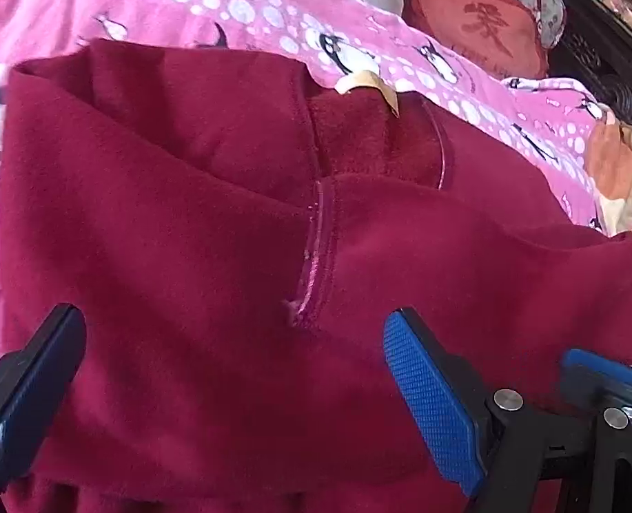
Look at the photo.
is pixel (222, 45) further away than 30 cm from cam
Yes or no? No.
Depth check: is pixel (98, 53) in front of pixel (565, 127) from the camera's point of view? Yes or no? Yes.
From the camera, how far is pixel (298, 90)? 20.7 cm.
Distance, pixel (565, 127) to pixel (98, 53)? 58.8 cm.
